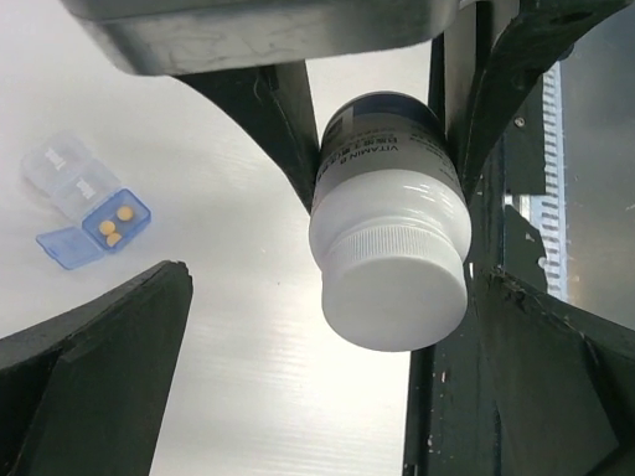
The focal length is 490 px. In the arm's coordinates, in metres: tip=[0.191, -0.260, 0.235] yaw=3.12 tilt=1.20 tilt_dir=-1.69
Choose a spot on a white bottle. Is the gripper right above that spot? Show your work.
White bottle: pixel (388, 217)
Spot straight below the gripper: (331, 274)
Offset right in the image ~ 0.009 m
Offset up in the image ~ 0.010 m
Image right, in the arm's axes = (cos(yaw), sin(yaw)) = (cos(3.12), sin(3.12)) = (-1.000, 0.022)
Image up, in the arm's axes = (-sin(yaw), cos(yaw)) = (-0.022, -1.000)
Move = offset right * image right + offset up * image up = 0.009 * (-1.000, 0.022) + 0.010 * (-0.022, -1.000) = (-0.009, -0.010) m
New position = tip + move = (0.191, -0.260) + (-0.009, -0.010) = (0.182, -0.270) m
Length of the move = sqrt((-0.009)**2 + (-0.010)**2) = 0.013 m
Lined up (within 0.02 m)? 0.013 < 0.02, so yes
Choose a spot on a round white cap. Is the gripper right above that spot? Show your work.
Round white cap: pixel (395, 293)
Spot straight below the gripper: (331, 274)
Offset right in the image ~ 0.010 m
Offset up in the image ~ -0.010 m
Image right, in the arm's axes = (cos(yaw), sin(yaw)) = (cos(3.12), sin(3.12)) = (-1.000, 0.022)
Image up, in the arm's axes = (-sin(yaw), cos(yaw)) = (-0.022, -1.000)
Move = offset right * image right + offset up * image up = 0.010 * (-1.000, 0.022) + (-0.010) * (-0.022, -1.000) = (-0.010, 0.010) m
New position = tip + move = (0.191, -0.260) + (-0.010, 0.010) = (0.181, -0.250) m
Length of the move = sqrt((-0.010)**2 + 0.010**2) = 0.014 m
Lined up (within 0.02 m)? 0.014 < 0.02, so yes
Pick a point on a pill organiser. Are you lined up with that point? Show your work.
Pill organiser: pixel (106, 212)
Spot straight below the gripper: (331, 274)
Offset right in the image ~ -0.111 m
Offset up in the image ~ 0.076 m
Image right, in the arm's axes = (cos(yaw), sin(yaw)) = (cos(3.12), sin(3.12)) = (-1.000, 0.022)
Image up, in the arm's axes = (-sin(yaw), cos(yaw)) = (-0.022, -1.000)
Move = offset right * image right + offset up * image up = -0.111 * (-1.000, 0.022) + 0.076 * (-0.022, -1.000) = (0.109, -0.078) m
New position = tip + move = (0.191, -0.260) + (0.109, -0.078) = (0.300, -0.338) m
Length of the move = sqrt(0.109**2 + (-0.078)**2) = 0.134 m
Lined up (within 0.02 m)? 0.134 >= 0.02, so no
